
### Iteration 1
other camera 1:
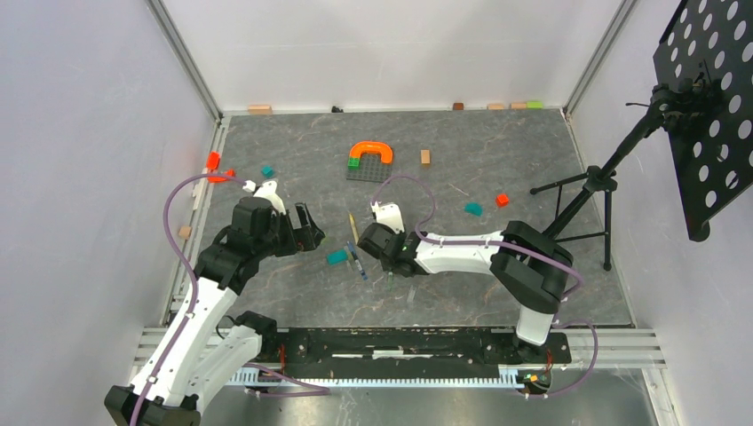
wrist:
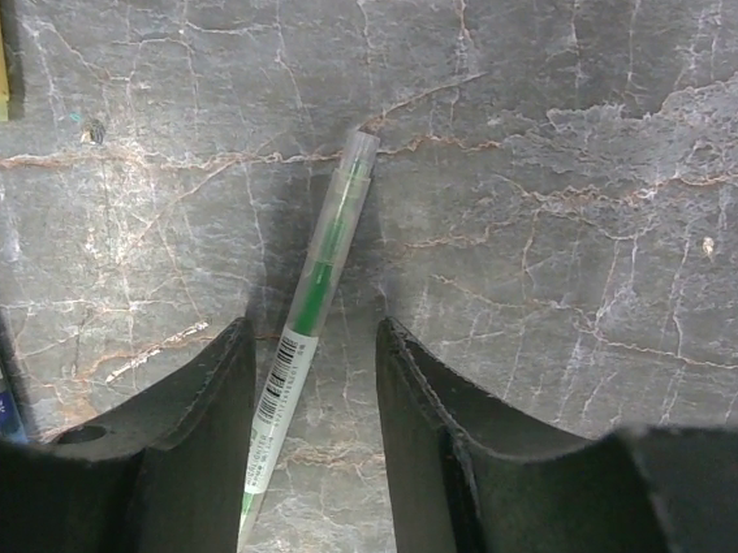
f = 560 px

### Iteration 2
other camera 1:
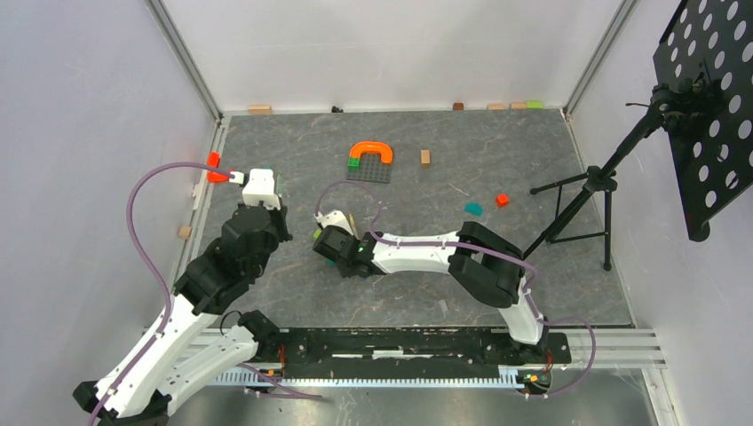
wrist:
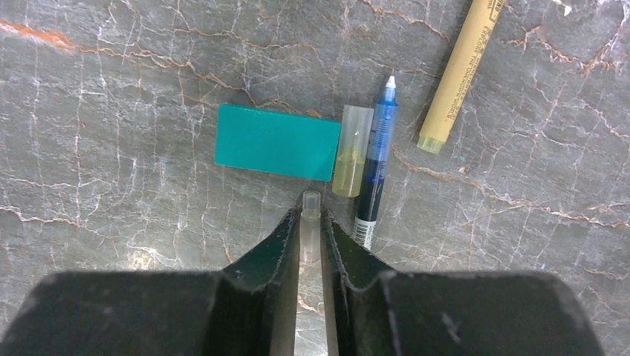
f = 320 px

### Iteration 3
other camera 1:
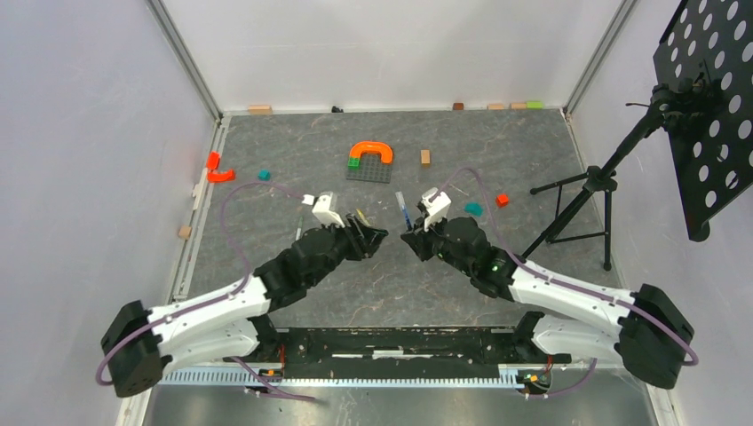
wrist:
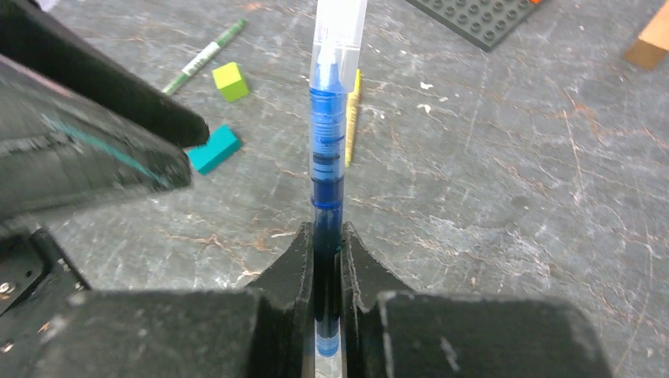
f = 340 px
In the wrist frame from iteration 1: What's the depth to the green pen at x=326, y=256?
5.9 inches

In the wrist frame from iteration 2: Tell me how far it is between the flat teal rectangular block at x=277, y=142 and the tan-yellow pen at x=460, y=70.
3.1 inches

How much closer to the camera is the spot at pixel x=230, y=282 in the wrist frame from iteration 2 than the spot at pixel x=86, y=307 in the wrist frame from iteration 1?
4.1 inches

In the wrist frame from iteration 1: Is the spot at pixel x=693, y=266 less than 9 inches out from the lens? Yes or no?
yes

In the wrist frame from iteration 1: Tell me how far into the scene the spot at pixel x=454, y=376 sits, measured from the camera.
4.1 inches

